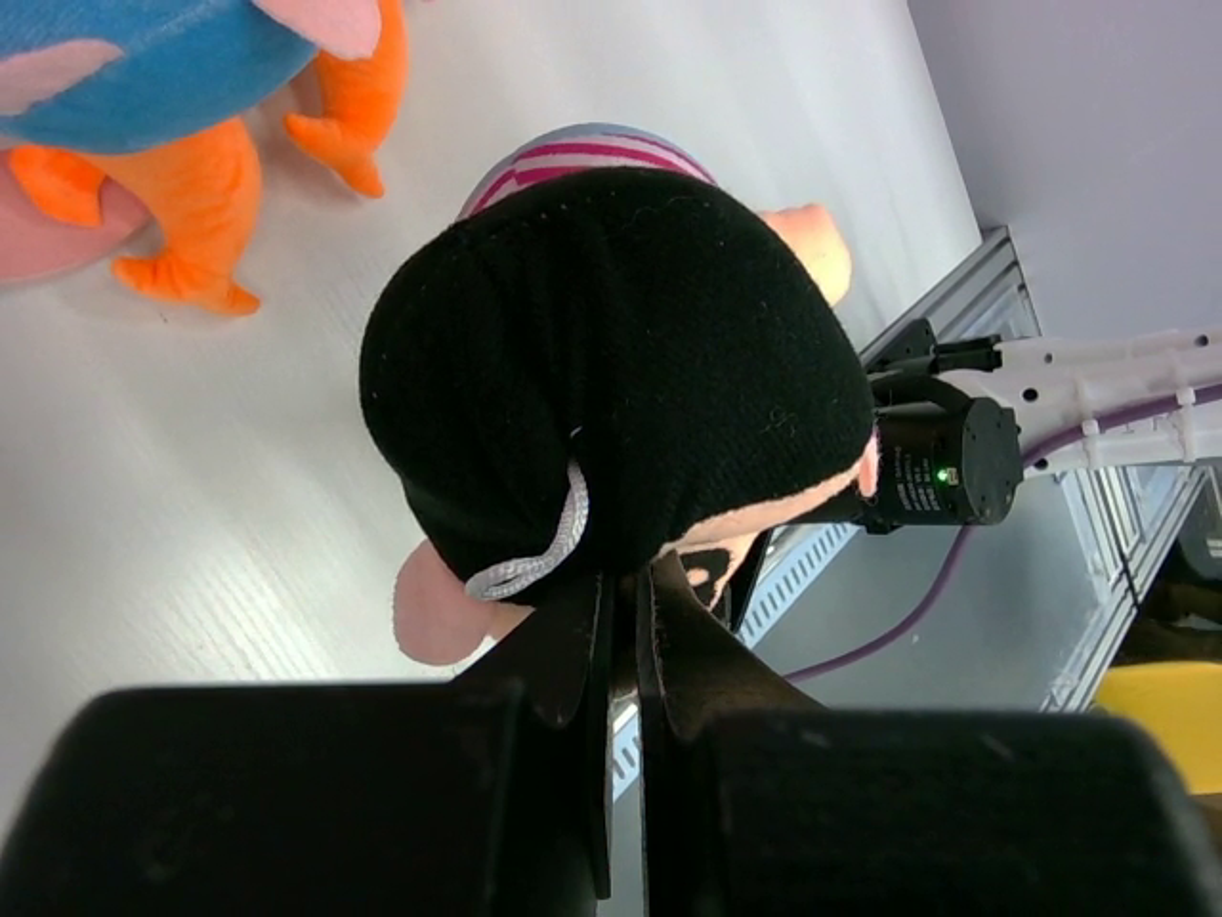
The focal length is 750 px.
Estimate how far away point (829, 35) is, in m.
0.672
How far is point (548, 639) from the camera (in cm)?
9.1
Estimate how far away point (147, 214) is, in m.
0.341
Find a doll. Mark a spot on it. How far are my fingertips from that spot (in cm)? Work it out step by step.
Where the fingertips would meet: pixel (625, 556), depth: about 14.9 cm
Doll: pixel (613, 377), depth: about 12.1 cm
Ahead = object depth - fingertip depth = 12.1 - 14.9 = -2.8 cm
Right of the fingertips: about -0.2 cm
Down from the fingertips: about -3.3 cm
Total distance = sqrt(ahead^2 + right^2 + down^2) = sqrt((-2.8)^2 + (-0.2)^2 + (-3.3)^2) = 4.3 cm
